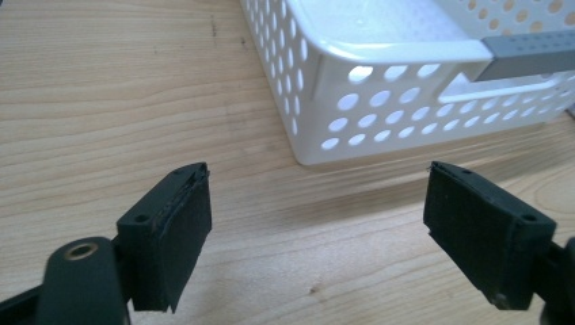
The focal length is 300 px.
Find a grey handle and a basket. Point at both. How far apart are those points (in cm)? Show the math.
Grey handle: pixel (529, 54), depth: about 10.6 cm
Basket: pixel (400, 75), depth: about 11.2 cm
Offset in the image plane: about 4.5 cm
Depth offset = 11.2 - 10.6 = 0.6 cm
Total distance = sqrt(offset in the image plane^2 + depth offset^2) = sqrt(4.5^2 + 0.6^2) = 4.5 cm
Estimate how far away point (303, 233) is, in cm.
14.6
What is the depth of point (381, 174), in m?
0.171
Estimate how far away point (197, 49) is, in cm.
21.3
